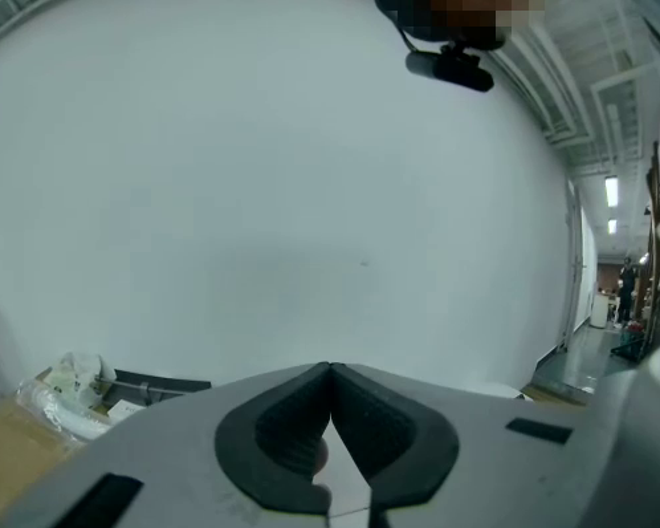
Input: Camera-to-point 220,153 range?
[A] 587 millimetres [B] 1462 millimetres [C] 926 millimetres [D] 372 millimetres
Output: [D]
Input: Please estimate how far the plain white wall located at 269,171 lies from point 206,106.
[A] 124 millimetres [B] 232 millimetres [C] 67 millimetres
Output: [B]
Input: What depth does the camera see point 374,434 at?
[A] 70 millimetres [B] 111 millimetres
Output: [A]
